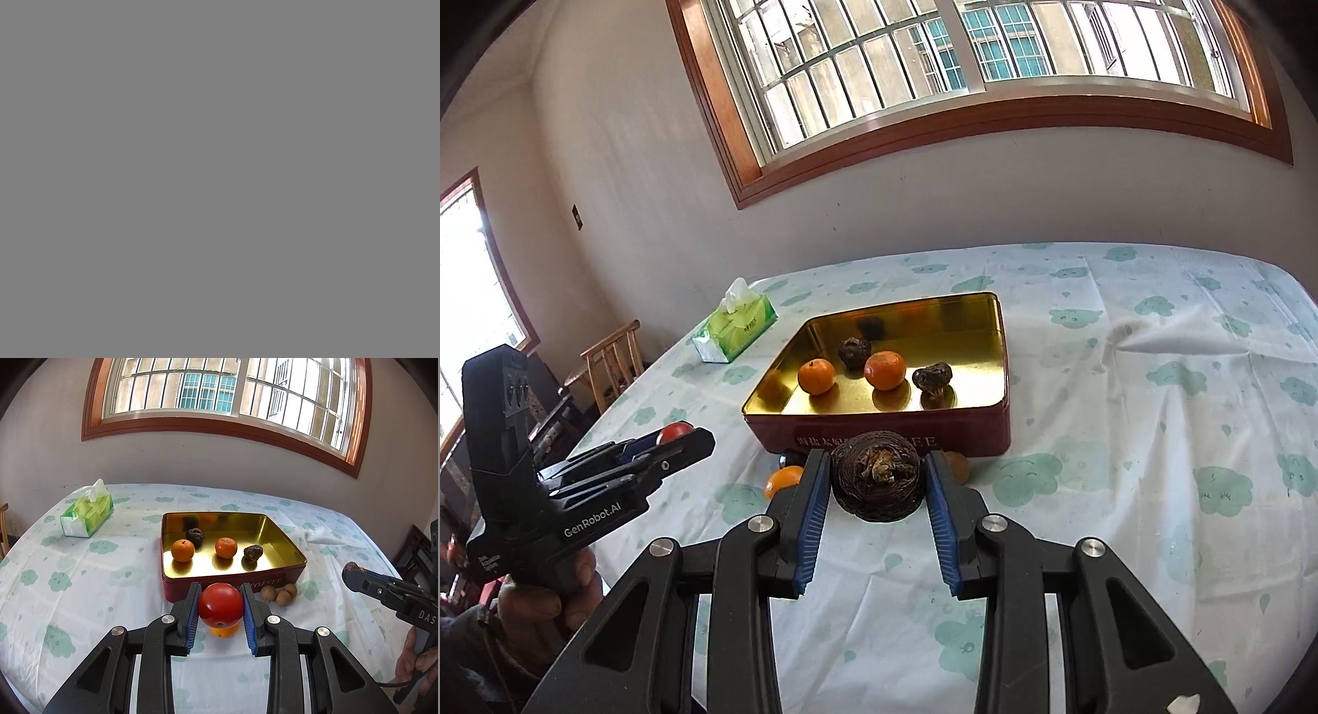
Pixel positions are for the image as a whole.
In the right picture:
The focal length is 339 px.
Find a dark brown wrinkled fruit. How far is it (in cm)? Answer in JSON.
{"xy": [877, 483], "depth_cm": 11.0}
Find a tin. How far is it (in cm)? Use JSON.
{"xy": [988, 433], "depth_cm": 23.0}
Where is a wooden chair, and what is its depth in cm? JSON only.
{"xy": [610, 357], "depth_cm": 113.8}
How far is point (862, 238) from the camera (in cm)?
83.3
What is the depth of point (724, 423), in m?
0.385
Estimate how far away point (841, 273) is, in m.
0.695
